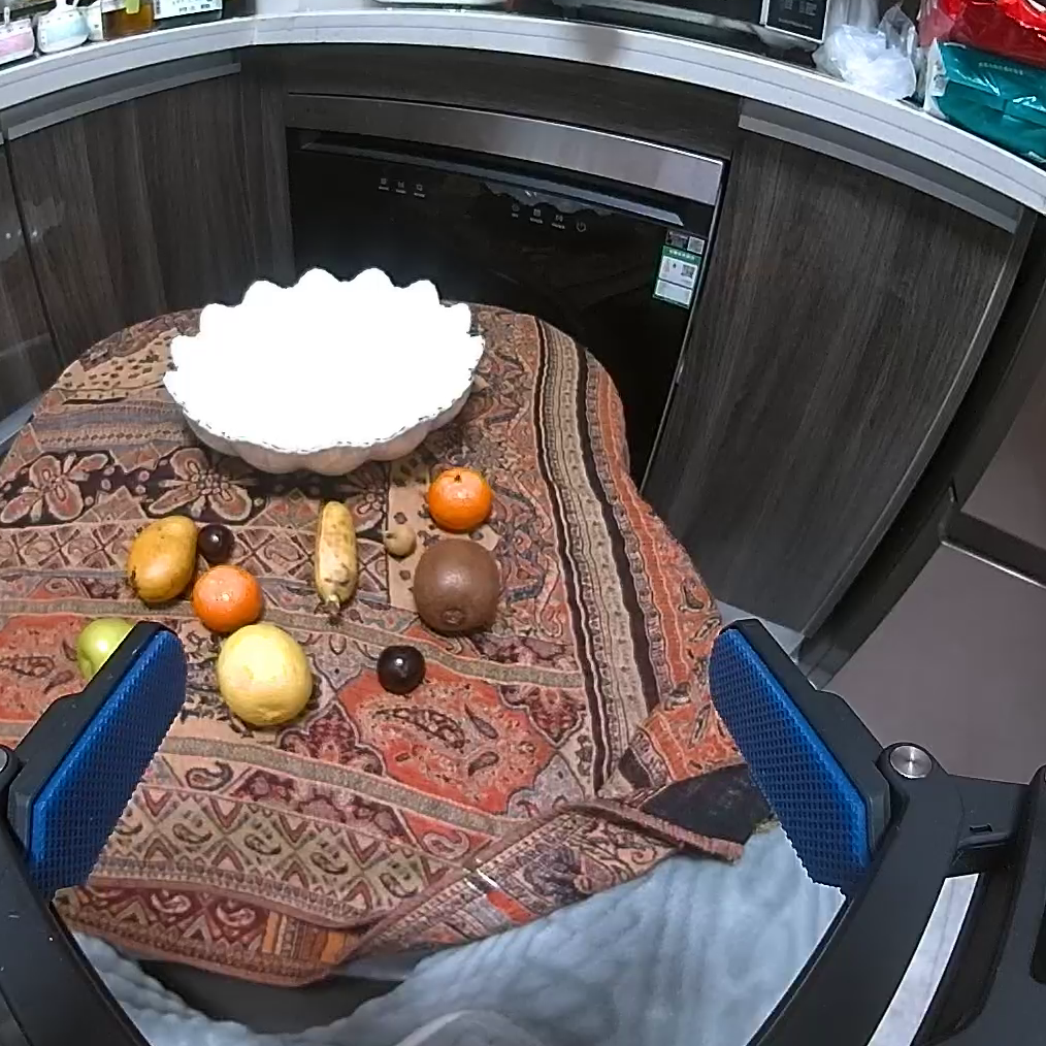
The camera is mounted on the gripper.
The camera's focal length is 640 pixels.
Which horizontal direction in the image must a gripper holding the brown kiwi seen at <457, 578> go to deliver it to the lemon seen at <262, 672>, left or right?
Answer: left
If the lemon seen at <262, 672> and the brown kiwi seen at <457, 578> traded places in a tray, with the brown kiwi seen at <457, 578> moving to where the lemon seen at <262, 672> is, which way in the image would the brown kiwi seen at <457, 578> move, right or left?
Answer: left
